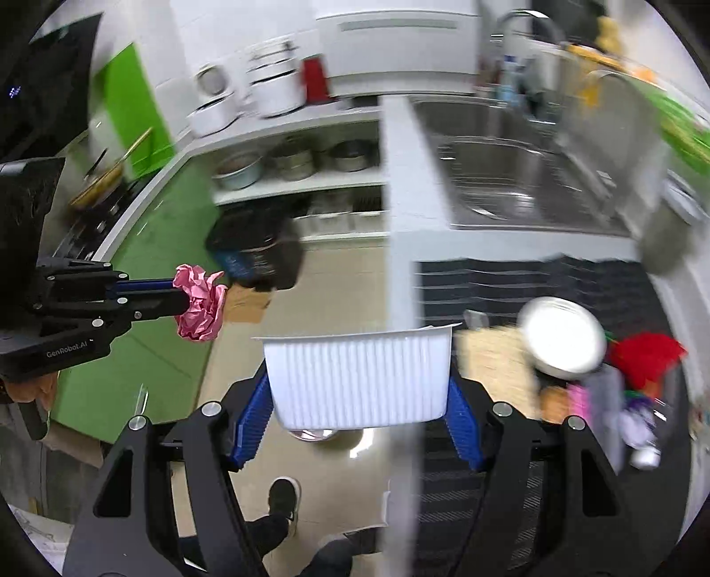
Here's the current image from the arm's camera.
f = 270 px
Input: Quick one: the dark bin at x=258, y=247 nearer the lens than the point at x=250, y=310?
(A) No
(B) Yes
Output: (B) Yes
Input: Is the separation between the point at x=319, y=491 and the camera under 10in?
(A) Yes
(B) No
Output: (B) No
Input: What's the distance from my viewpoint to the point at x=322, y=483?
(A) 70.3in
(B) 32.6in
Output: (B) 32.6in
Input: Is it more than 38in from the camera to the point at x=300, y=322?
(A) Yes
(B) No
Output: (A) Yes
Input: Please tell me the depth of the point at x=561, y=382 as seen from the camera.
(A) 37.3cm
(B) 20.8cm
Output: (B) 20.8cm
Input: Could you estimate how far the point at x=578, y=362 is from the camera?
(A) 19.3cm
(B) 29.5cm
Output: (A) 19.3cm
